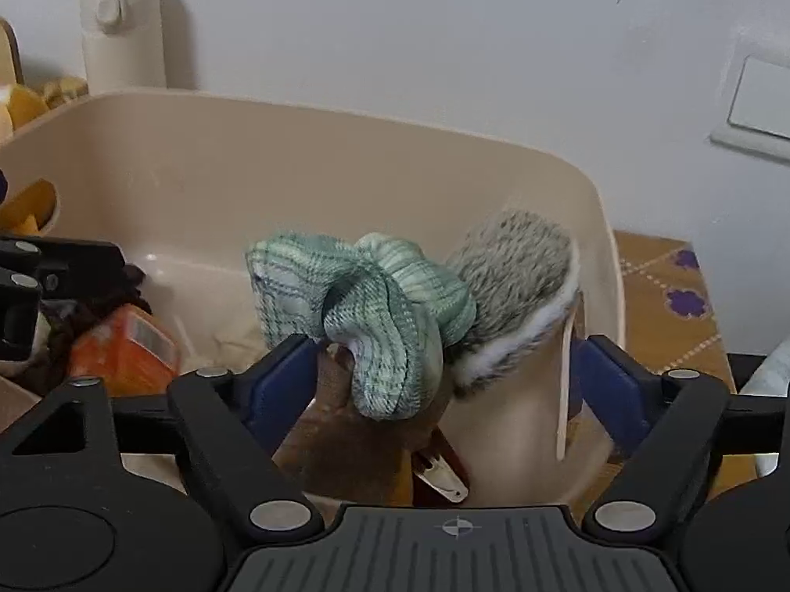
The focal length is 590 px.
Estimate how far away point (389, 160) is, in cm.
29.9
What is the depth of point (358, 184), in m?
0.308
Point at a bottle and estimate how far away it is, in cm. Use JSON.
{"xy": [123, 37], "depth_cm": 35.6}
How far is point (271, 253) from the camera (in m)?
0.168
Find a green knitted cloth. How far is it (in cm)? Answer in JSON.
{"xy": [375, 296], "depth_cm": 16.2}
